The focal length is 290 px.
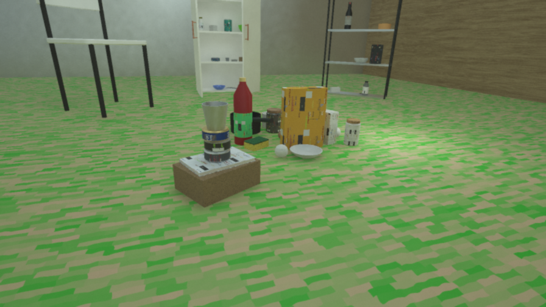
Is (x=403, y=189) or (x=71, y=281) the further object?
(x=403, y=189)

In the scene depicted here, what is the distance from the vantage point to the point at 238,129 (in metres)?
1.35

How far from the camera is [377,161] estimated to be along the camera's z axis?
1232 mm

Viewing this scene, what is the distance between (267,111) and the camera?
5.096 feet

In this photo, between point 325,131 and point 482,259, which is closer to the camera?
point 482,259

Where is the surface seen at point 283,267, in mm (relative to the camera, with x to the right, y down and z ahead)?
(22, 249, 629)

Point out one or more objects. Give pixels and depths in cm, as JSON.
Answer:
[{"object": "ball", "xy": [281, 150], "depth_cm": 121.0}, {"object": "can", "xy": [215, 134], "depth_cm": 87.5}, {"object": "book", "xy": [212, 167], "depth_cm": 87.8}]

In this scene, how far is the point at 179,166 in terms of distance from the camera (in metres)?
0.91

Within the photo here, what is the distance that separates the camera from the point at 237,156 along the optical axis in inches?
38.10

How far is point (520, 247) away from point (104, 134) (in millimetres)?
1709

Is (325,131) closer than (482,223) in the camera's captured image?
No

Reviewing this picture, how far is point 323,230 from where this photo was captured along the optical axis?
0.76 m

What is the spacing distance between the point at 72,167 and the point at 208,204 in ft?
2.05

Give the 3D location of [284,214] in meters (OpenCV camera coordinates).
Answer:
(0.034, 0.175, 0.826)

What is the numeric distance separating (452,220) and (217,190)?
681 mm

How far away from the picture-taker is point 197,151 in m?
1.29

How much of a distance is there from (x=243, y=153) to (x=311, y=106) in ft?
1.50

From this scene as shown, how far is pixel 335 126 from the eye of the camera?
1408 mm
